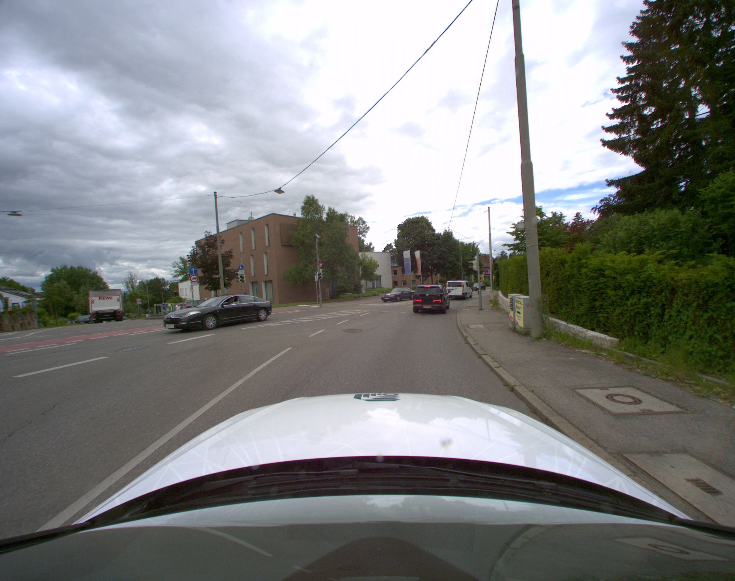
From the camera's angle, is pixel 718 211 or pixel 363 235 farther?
pixel 363 235

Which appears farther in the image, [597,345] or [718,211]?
[718,211]

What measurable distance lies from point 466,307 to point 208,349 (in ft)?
49.4

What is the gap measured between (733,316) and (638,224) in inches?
612

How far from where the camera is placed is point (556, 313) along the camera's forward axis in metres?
8.85

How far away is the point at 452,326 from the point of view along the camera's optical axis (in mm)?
11008

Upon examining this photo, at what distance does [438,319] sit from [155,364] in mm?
10948

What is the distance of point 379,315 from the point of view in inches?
602

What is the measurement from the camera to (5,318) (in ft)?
103

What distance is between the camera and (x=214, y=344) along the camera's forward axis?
8.25 meters

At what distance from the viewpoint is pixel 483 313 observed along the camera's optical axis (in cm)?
1433

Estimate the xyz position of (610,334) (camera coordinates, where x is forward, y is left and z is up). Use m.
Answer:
(5.96, -5.15, -0.98)

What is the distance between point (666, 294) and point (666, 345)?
0.90 metres

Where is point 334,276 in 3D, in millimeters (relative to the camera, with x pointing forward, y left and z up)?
(29795, 4113, 1321)

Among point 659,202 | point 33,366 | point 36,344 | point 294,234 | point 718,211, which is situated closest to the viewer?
point 33,366

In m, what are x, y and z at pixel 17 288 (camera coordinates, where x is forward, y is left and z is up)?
(60.97, 78.84, 0.16)

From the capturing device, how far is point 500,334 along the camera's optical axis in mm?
8233

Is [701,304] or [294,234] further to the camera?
[294,234]

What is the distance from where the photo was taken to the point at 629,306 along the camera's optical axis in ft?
18.0

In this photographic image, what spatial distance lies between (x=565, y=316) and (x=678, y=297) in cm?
345

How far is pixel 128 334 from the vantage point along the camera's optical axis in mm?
11804

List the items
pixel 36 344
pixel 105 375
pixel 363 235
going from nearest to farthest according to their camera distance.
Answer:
pixel 105 375 → pixel 36 344 → pixel 363 235

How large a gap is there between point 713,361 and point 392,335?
664 cm
